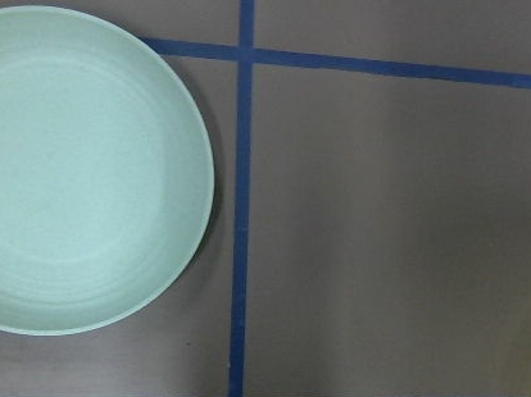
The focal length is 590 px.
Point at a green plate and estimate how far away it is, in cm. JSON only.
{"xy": [58, 159], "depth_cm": 38.4}
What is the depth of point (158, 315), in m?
0.400
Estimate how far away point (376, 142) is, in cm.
41.8
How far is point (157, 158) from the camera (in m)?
0.393
